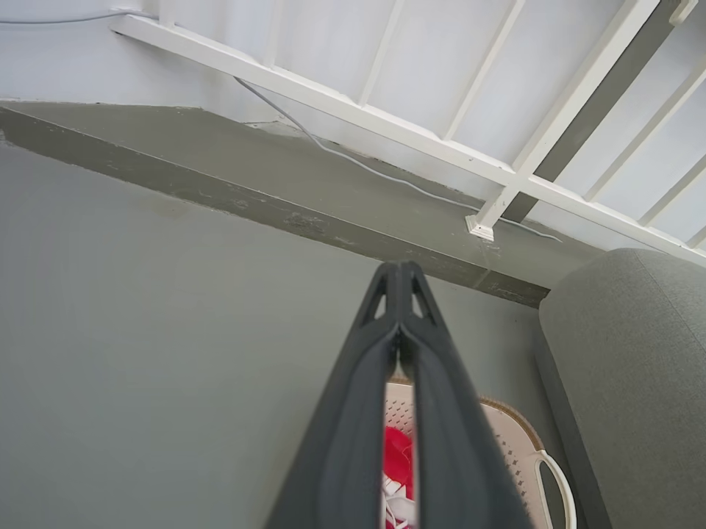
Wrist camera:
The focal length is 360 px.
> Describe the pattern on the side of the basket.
The side of the basket is dotted with small holes.
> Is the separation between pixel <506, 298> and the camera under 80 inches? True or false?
True
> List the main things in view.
A dark gripper, a basket with red and white items inside, a grey upholstered piece, a white railing, a cable and a grey floor with a raised ledge are in view.
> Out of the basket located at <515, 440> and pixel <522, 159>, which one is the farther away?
Pixel <522, 159>
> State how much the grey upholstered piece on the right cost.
Can't tell from the photo.
